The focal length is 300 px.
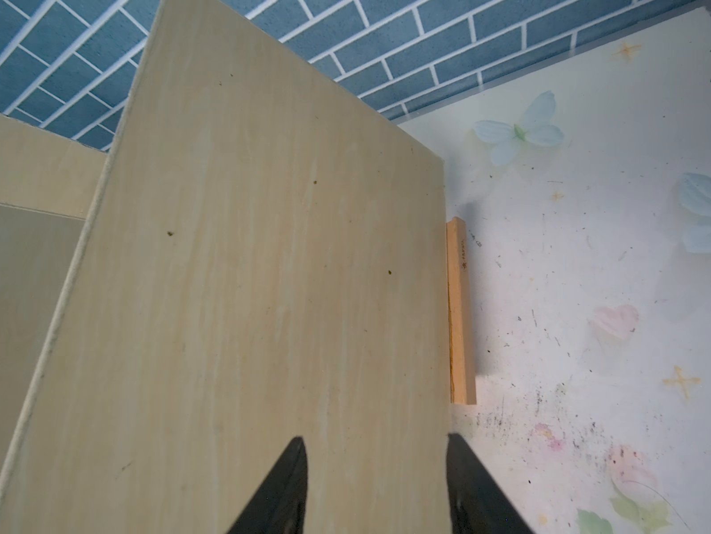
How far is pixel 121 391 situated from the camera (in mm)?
156

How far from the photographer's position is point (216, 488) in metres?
0.17

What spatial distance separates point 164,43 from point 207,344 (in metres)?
0.18

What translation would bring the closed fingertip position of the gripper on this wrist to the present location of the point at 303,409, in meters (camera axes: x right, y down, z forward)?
(-0.040, 0.040, 0.115)

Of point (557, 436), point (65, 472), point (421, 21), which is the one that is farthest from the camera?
point (421, 21)

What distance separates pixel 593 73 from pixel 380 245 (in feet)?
1.23

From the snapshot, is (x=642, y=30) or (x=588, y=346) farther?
(x=642, y=30)

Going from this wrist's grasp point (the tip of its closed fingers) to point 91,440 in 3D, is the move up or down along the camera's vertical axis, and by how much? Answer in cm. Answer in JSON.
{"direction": "down", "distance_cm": 2.4}

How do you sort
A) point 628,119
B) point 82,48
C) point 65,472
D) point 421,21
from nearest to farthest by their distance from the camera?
point 65,472 → point 628,119 → point 421,21 → point 82,48

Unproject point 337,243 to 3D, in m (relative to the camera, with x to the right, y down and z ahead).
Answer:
(-0.015, -0.018, 0.256)

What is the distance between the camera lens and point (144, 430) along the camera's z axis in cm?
15.8

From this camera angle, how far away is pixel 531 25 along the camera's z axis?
398 millimetres

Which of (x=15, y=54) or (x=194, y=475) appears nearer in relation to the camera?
(x=194, y=475)

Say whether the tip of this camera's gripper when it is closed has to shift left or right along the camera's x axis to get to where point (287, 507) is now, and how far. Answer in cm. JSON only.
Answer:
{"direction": "left", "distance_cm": 2.1}

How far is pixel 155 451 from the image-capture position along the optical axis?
0.520 feet

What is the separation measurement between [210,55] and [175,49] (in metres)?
0.02

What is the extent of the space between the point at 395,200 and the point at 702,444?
33.6cm

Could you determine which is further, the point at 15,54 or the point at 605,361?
the point at 15,54

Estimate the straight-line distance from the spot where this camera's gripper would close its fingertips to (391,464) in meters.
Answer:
0.18

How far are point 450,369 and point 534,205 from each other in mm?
221

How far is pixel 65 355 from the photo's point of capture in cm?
14.7

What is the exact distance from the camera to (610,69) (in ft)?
1.24

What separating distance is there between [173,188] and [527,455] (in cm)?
38.1

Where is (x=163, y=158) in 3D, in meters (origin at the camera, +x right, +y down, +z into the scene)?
(-0.116, -0.061, 0.189)

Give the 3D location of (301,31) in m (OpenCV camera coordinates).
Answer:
(-0.076, -0.313, 0.440)

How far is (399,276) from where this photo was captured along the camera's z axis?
293mm

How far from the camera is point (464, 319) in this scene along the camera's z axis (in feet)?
1.03
